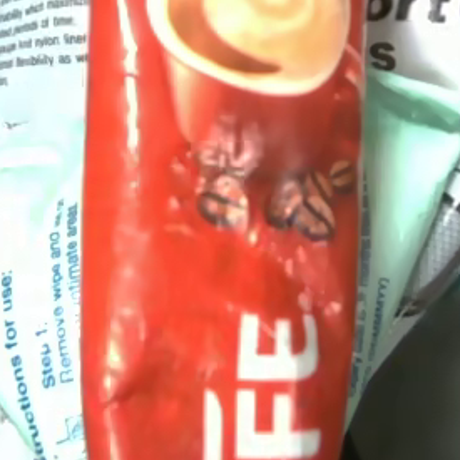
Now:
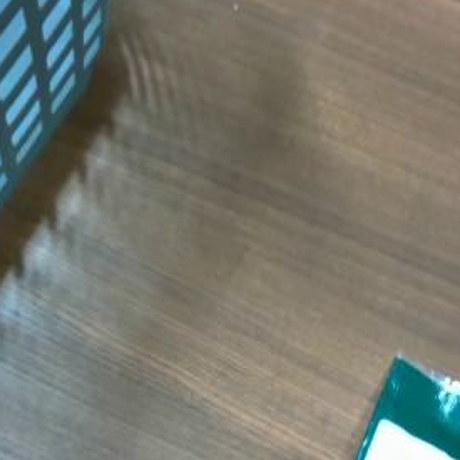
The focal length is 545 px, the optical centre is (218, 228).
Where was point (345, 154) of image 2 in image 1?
out of view
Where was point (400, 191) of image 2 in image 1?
out of view
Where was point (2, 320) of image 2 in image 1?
out of view
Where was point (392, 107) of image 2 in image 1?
out of view
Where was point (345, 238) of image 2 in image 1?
out of view
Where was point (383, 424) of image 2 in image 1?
out of view
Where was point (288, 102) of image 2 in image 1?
out of view
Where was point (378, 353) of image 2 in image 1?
out of view
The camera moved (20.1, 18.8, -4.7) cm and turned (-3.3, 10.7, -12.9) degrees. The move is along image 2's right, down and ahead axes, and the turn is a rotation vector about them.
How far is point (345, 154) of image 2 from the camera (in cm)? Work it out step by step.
Same point in image 1: out of view, so can't triangulate
Depth ~ 38.9 cm
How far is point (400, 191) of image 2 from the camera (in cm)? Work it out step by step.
Same point in image 1: out of view, so can't triangulate
Depth ~ 38.4 cm
